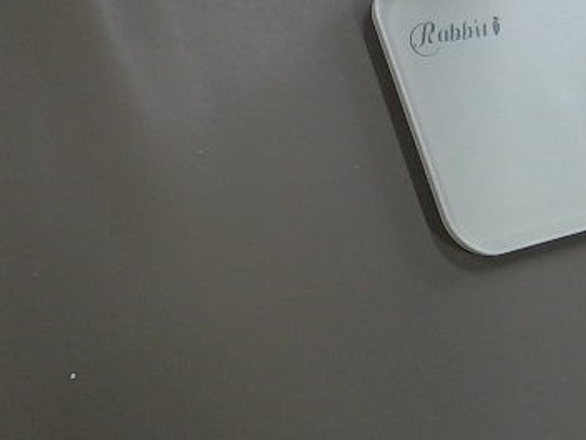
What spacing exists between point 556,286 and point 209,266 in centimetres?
25.4

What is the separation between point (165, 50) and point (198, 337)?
0.620 feet

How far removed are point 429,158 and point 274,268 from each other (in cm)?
13.9

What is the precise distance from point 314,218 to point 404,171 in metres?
0.079

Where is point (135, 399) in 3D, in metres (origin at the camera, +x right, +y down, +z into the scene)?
(-0.089, 0.101, 0.442)

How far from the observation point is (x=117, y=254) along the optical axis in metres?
0.460

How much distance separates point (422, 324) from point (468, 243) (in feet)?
0.218

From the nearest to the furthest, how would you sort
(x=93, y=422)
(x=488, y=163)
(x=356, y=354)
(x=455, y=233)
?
(x=93, y=422) < (x=356, y=354) < (x=455, y=233) < (x=488, y=163)

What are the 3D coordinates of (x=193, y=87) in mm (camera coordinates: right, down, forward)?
(-65, -87, 506)

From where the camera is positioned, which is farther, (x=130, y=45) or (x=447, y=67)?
(x=447, y=67)

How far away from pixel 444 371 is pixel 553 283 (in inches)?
4.48

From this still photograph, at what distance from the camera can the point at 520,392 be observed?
522 millimetres

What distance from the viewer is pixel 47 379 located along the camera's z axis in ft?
1.408

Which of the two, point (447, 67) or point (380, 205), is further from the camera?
point (447, 67)

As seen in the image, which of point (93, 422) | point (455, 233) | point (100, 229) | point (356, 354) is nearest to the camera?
point (93, 422)

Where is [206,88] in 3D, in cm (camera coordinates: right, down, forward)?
(-5.7, -8.7, 50.9)

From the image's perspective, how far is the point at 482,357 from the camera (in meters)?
0.520

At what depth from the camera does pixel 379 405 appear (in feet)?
1.598

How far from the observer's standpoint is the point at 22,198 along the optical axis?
45.1 cm

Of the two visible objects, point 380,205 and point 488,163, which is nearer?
point 380,205

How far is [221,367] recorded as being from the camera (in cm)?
46.2

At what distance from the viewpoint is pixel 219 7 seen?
1.737 feet

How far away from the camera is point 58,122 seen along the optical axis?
1.544ft
